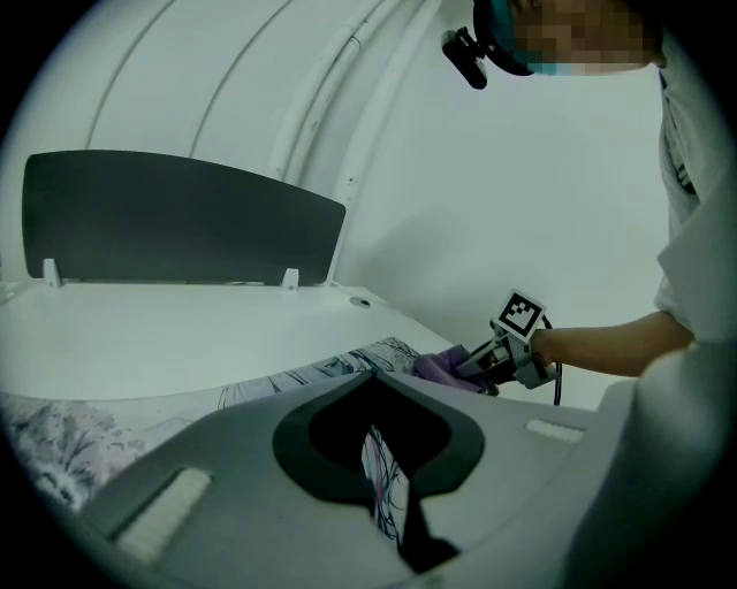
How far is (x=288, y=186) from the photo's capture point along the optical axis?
1.062 ft

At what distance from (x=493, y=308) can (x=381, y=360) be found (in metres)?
0.361

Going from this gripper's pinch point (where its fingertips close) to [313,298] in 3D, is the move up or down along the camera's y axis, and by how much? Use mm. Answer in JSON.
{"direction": "up", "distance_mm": 32}

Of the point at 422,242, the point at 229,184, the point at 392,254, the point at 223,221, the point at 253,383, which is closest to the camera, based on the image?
the point at 253,383

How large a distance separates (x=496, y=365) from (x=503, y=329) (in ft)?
0.213

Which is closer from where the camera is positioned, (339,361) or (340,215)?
(339,361)

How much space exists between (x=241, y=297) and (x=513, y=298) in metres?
0.507

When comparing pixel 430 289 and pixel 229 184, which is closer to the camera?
pixel 229 184

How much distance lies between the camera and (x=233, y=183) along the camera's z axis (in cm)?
24.8

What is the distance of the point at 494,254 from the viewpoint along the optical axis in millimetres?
422

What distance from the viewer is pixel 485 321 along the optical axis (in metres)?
0.445

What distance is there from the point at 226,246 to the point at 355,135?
0.477 metres

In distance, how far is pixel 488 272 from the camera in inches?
17.09

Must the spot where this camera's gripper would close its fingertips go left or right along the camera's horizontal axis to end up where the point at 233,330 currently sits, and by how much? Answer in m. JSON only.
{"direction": "left", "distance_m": 0.227}

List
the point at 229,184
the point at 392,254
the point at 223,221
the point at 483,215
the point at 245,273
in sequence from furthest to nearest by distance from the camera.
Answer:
the point at 392,254, the point at 483,215, the point at 245,273, the point at 223,221, the point at 229,184

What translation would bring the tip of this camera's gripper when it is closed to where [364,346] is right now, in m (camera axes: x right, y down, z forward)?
(-0.021, 0.054, 0.209)

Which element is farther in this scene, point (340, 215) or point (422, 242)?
point (422, 242)

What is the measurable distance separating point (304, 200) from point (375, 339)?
0.354 meters

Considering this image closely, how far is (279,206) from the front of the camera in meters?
0.332

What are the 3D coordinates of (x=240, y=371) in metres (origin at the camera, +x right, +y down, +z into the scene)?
(-0.163, 0.101, 0.174)

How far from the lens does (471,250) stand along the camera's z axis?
1.497 ft

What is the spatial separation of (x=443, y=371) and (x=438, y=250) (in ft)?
1.189

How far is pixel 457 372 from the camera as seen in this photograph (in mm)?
278

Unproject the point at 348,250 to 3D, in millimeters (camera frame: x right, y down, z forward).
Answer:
(-95, -167, 703)

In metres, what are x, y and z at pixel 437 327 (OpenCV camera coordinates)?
(0.209, 0.118, 0.527)

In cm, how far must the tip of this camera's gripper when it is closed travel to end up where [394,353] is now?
23.3

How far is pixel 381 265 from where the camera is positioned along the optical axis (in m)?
0.626
